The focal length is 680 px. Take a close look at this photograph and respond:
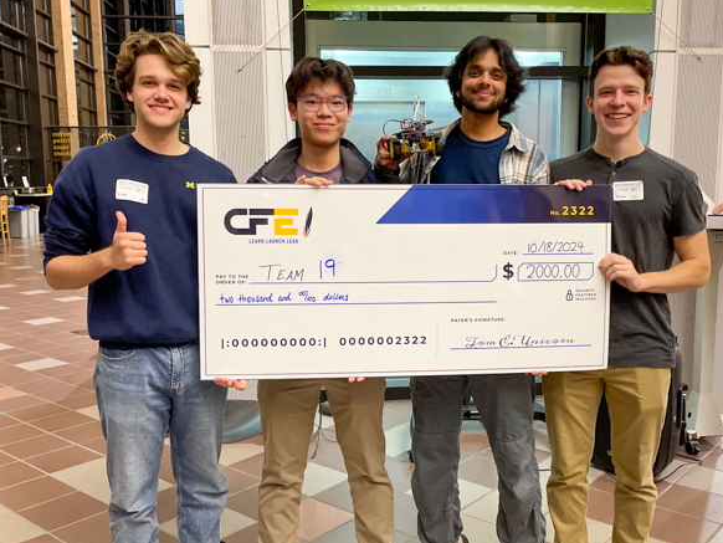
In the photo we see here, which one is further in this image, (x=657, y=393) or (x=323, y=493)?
(x=323, y=493)

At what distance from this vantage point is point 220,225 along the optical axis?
189 cm

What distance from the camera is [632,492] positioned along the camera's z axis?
6.77 feet

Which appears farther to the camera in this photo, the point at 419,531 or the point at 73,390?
the point at 73,390

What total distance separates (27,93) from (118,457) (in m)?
18.9

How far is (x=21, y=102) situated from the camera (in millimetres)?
18213

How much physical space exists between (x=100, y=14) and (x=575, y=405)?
25608 mm

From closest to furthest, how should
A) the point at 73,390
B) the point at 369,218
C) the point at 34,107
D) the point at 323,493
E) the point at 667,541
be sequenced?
the point at 369,218 < the point at 667,541 < the point at 323,493 < the point at 73,390 < the point at 34,107

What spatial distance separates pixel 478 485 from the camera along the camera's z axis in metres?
3.13

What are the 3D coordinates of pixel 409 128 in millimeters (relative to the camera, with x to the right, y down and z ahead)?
(162, -481, 2286)

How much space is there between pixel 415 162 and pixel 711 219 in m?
1.88

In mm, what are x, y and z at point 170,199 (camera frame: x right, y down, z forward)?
(-517, -195, 1863)

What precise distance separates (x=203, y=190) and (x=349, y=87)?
1.71 feet

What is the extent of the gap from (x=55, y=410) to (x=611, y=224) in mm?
3759

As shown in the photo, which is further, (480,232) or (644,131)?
(644,131)

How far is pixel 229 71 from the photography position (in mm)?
3783

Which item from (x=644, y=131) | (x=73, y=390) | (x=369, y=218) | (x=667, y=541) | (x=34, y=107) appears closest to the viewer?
(x=369, y=218)

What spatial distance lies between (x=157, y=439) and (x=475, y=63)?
1.42m

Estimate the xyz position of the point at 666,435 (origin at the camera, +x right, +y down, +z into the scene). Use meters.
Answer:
(1.47, 0.79, 3.17)

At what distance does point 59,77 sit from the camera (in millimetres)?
19841

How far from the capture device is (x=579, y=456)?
6.82 feet

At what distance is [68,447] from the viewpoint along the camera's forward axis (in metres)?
3.73

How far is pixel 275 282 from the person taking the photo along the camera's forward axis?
195 cm
